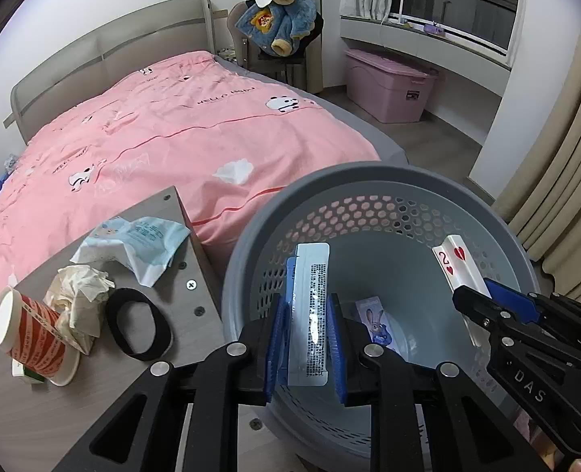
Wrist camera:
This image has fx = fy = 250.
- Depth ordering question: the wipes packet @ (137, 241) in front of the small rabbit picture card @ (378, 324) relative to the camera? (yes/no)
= Yes.
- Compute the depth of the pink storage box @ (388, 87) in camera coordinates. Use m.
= 1.36
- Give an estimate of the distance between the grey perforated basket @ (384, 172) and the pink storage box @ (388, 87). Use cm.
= 157
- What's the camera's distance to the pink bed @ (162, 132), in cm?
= 44
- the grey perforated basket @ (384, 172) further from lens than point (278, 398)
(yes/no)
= Yes.
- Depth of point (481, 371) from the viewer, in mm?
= 159
